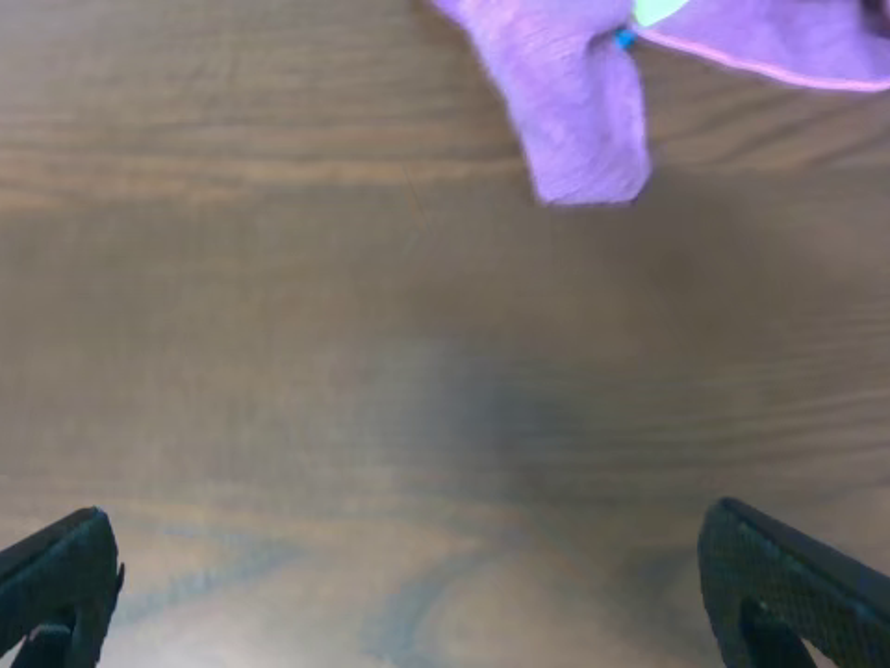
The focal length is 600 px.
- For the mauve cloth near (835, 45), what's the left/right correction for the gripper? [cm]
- Right by 23.1 cm.
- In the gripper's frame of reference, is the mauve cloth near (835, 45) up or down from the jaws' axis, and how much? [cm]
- Up by 7.8 cm.
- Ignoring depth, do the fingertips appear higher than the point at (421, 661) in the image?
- Yes.
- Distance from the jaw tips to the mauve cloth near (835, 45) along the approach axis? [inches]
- 11.0 in.
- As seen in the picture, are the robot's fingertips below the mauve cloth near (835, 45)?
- Yes.
